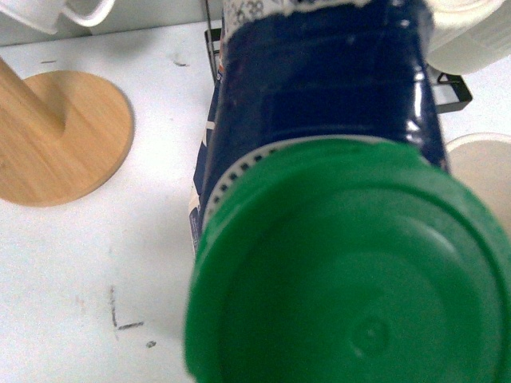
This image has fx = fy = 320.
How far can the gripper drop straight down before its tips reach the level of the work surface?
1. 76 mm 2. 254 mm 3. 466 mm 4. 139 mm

4

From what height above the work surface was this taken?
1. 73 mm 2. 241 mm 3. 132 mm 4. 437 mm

2

